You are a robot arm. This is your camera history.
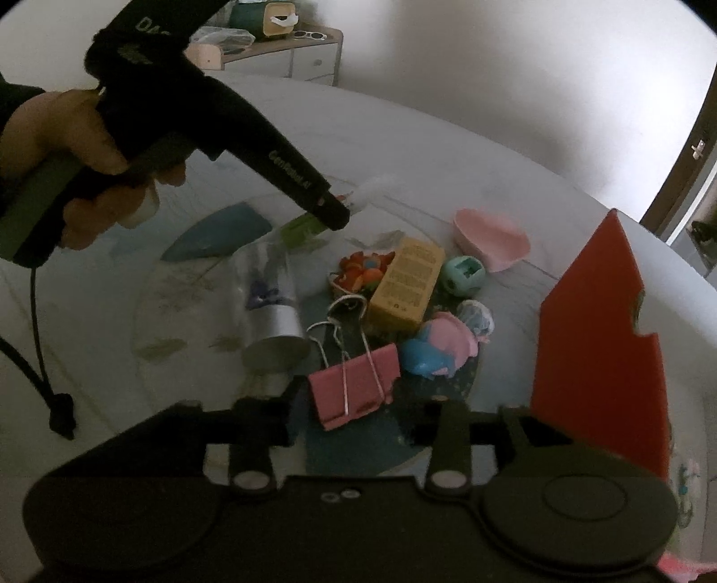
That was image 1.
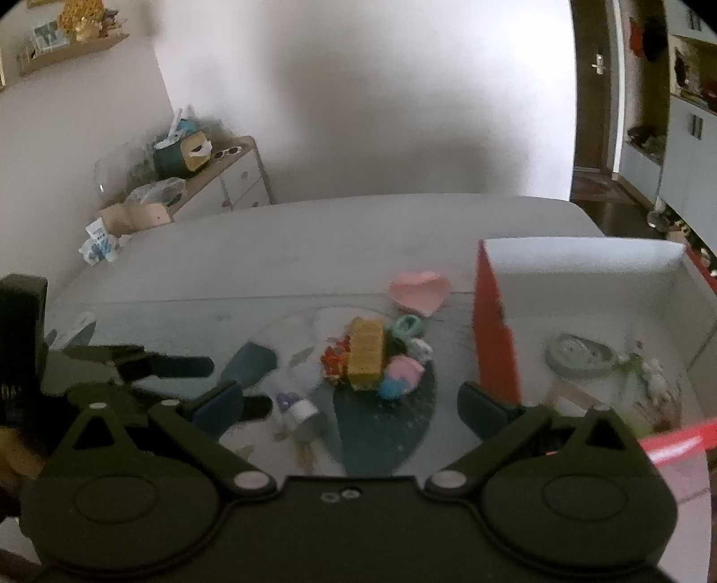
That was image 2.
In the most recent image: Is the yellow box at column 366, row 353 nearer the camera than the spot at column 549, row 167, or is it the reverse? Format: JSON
{"estimate": "yellow box at column 366, row 353"}
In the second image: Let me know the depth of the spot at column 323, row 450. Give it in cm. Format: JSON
{"estimate_cm": 26.7}
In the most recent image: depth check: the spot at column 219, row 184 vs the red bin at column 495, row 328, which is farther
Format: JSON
{"estimate": "spot at column 219, row 184"}
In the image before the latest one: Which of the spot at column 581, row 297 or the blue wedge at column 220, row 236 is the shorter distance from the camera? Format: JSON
{"estimate": "spot at column 581, row 297"}
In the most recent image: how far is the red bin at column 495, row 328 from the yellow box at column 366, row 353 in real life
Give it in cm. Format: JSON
{"estimate_cm": 12.1}
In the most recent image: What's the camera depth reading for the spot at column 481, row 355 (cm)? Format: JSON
{"estimate_cm": 28.3}
